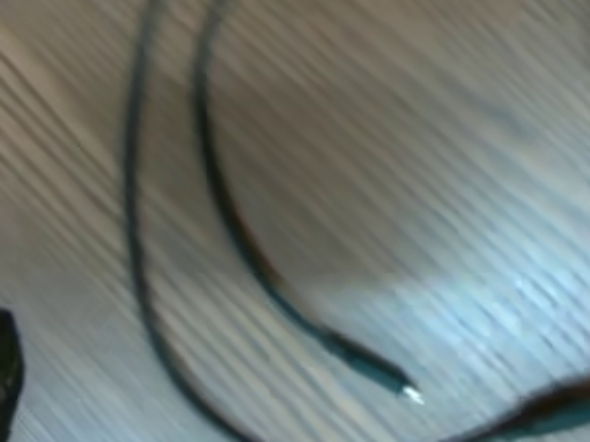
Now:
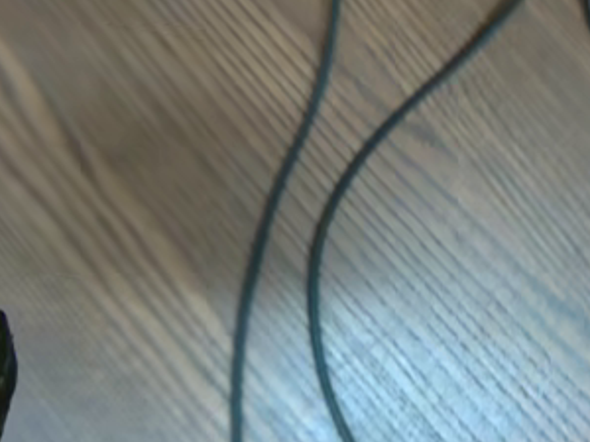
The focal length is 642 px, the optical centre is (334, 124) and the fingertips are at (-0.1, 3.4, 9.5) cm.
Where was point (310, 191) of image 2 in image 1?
[187, 4]
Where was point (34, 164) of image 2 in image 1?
out of view
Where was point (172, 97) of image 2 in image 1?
out of view
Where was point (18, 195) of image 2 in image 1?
out of view
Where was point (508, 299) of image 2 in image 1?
[417, 98]
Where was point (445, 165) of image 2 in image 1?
out of view
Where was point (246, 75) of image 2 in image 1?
out of view
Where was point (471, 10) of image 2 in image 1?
out of view
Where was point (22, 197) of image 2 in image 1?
out of view
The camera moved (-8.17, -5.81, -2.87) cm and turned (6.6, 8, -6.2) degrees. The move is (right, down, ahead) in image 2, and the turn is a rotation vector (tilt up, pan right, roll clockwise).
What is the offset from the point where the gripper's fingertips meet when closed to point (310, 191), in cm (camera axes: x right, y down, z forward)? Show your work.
Same point in image 1: (187, 4)
Lens distortion: small
Without the rotation = (187, 4) rotated by (-6.6, -8, 6.2) degrees = (103, 55)
Shift in x = 103 − 310 = -207 px
Pixels from centre = 103 − 334 = -231 px
Depth = (focal length × move right − pixels from centre × move ahead) / shift = (642 × (-8.17) − (-231) × (-2.87)) / (-207) = (-5245.14 − 662.97) / (-207) = -5908.11 / (-207) = 28.5 cm
Right of the camera = (x − centre x) × depth / focal length = (310 − 334) × 28.5 / 642 = -1.1 cm
Down from the camera = (y − centre y) × depth / focal length = (191 − 124) × 28.5 / 642 = 3.0 cm
From the fingertips = (right, down, depth) − fingertips = (-1.1, 3.0, 28.5) − (-0.1, 3.4, 9.5) = (-1.0, -0.4, 19.0) cm
Is that point where the fingertips would close? no
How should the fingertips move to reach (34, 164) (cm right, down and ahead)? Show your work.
Same point in image 1: out of view, so can't triangulate
Depth ≈ 27.1 cm
Right of the camera = (x − centre x) × depth / focal length = (34 − 334) × 27.1 / 642 = -12.7 cm
Down from the camera = (y − centre y) × depth / focal length = (164 − 124) × 27.1 / 642 = 1.7 cm
From the fingertips = (right, down, depth) − fingertips = (-12.7, 1.7, 27.1) − (-0.1, 3.4, 9.5) = (-12.6, -1.7, 17.6) cm
Is that point where the fingertips would close? no
